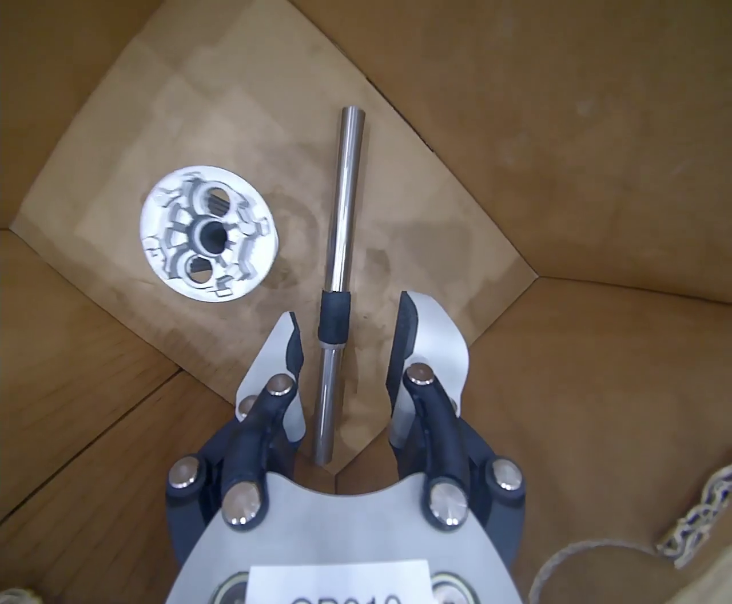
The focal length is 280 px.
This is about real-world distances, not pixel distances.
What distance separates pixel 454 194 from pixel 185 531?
208 millimetres

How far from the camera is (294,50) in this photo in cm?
16.3

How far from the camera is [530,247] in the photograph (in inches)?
7.20

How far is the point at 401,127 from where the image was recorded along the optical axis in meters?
0.177

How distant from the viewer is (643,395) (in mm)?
101

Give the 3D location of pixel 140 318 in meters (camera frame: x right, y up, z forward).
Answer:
(-0.152, -0.015, 0.192)

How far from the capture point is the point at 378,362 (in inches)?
8.38

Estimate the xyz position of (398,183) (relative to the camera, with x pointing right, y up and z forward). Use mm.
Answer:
(28, 76, 185)

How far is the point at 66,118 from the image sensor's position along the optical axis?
155mm

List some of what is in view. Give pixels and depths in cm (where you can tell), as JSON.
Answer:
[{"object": "steel rod", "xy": [343, 217], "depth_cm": 17.7}, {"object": "spoked metal disc", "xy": [207, 241]}]

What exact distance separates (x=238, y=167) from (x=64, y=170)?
11.4cm

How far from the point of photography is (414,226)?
192 mm

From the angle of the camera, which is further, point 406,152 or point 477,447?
point 406,152

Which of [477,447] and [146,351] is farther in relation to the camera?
[146,351]

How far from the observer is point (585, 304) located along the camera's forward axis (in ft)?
0.501

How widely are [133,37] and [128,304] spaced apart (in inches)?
6.75

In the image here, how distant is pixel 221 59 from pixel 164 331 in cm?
18.3
